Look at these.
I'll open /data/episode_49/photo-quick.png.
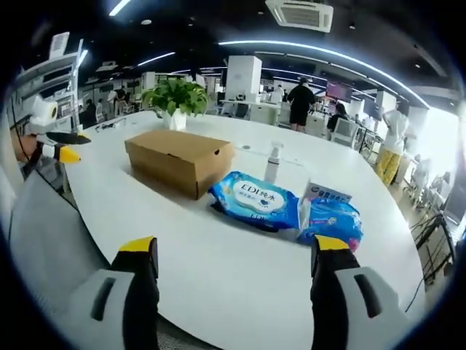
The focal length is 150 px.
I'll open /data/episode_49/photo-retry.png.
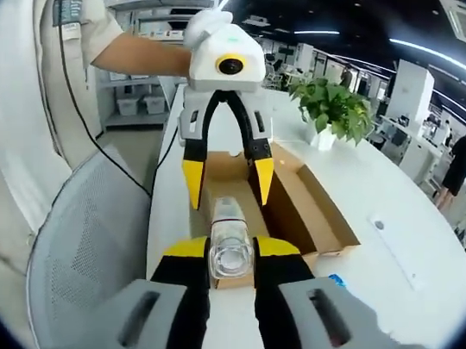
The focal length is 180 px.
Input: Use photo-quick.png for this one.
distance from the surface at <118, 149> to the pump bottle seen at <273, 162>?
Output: 64.7 cm.
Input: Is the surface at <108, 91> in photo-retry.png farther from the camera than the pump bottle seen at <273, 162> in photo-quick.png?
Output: Yes.
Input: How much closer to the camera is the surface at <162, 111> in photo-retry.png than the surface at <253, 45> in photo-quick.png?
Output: 116.4 cm.
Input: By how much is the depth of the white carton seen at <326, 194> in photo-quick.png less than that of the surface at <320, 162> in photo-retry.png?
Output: 33.7 cm.
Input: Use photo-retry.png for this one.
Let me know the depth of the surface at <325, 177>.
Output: 56.0 cm.
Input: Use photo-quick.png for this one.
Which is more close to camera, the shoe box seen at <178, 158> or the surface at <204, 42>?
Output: The shoe box seen at <178, 158>.
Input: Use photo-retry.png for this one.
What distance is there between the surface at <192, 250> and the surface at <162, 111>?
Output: 273.8 cm.
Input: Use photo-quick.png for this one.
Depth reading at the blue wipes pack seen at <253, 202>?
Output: 28.7 cm.
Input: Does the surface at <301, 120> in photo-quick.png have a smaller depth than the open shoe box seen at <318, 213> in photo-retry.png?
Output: No.
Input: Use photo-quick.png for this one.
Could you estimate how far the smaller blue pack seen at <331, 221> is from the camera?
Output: 21.6 cm.
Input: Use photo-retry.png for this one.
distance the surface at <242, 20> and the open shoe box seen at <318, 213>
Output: 644.8 cm.
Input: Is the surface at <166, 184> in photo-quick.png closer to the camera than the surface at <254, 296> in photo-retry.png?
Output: No.
